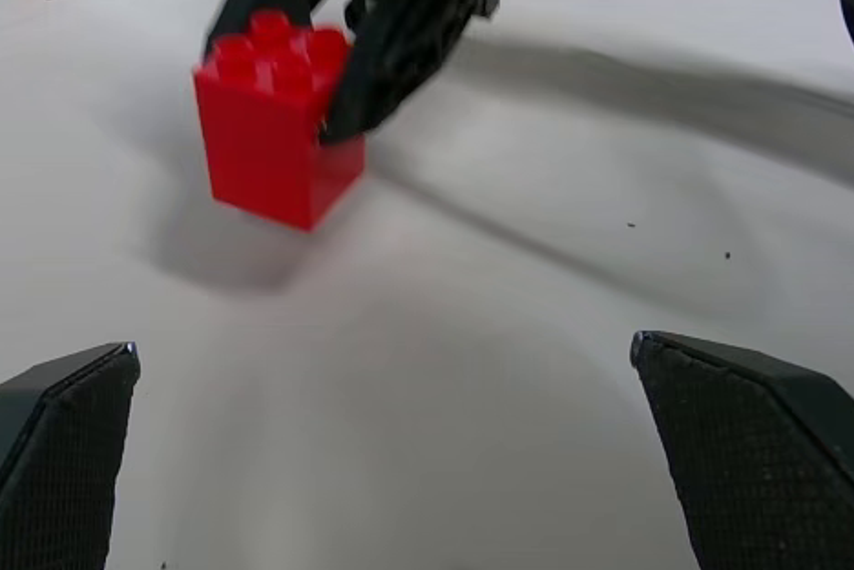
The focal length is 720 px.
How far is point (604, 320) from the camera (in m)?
0.189
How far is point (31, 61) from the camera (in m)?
0.297
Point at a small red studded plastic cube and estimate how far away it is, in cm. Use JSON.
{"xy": [265, 83], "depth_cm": 16.6}
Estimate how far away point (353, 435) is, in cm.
15.9
